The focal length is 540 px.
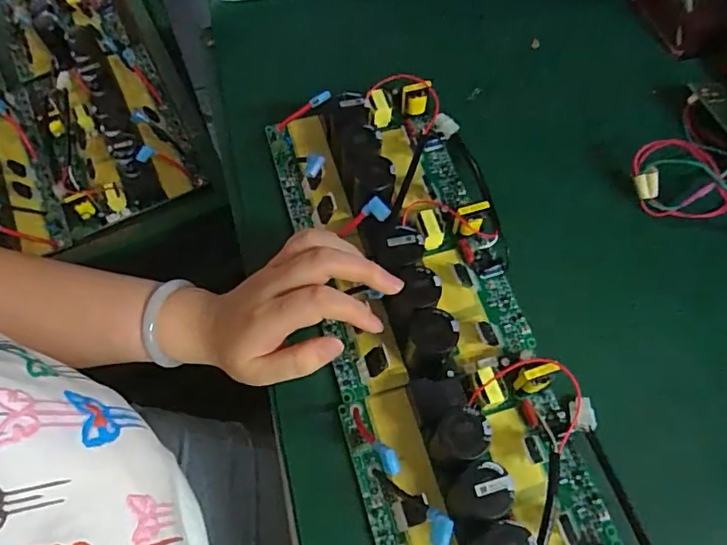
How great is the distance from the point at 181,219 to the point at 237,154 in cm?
14.1

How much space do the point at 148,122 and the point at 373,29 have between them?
0.27m

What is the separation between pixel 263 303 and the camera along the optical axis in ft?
1.08

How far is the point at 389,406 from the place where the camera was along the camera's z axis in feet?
1.17

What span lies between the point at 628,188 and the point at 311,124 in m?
0.26

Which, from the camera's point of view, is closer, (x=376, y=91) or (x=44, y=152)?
(x=376, y=91)

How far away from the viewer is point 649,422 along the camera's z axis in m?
0.36

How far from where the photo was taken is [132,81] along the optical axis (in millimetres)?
659

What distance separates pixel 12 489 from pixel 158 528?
2.69 inches

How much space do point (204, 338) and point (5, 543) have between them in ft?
0.60

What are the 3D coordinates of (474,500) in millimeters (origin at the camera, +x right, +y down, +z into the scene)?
(59, 121, 287)

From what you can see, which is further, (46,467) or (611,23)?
(611,23)

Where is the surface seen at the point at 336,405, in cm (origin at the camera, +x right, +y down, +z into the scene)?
(-1.8, 8.8, 35.8)

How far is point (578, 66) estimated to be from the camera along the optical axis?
496 millimetres

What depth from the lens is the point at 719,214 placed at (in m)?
0.41

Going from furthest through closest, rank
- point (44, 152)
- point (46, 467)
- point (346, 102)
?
point (44, 152) → point (346, 102) → point (46, 467)

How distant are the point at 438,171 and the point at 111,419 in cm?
29.4

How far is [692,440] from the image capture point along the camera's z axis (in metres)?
0.35

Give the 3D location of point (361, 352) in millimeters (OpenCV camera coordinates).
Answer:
(-2, 55, 367)

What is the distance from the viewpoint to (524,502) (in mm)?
328

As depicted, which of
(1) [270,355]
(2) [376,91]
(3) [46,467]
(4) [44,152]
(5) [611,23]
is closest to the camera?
(3) [46,467]

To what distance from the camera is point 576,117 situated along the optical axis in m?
0.48

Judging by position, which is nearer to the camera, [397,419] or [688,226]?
[397,419]
